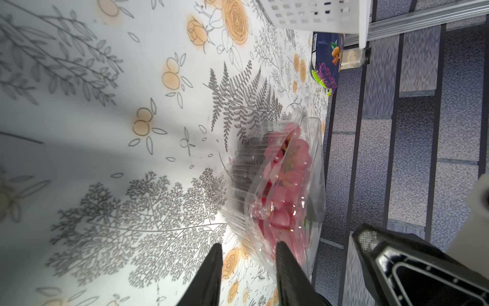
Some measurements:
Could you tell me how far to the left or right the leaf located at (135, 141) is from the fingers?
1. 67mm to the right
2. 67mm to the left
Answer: 2
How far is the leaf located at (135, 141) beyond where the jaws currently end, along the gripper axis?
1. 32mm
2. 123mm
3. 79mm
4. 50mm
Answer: 1
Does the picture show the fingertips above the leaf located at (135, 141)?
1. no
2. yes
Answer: 1
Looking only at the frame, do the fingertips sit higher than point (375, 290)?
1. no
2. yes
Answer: 2
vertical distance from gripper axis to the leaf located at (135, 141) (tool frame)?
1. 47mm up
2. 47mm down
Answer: 1
